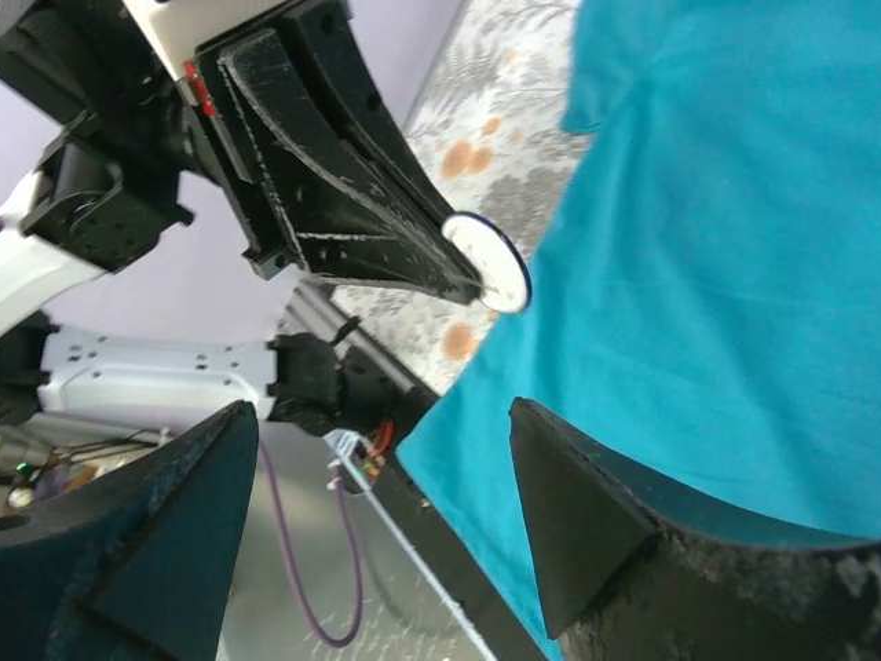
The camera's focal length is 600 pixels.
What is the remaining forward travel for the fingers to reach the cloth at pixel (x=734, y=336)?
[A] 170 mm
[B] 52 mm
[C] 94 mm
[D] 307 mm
[A] 170 mm
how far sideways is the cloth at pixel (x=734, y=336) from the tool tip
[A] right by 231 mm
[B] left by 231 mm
[A] right by 231 mm
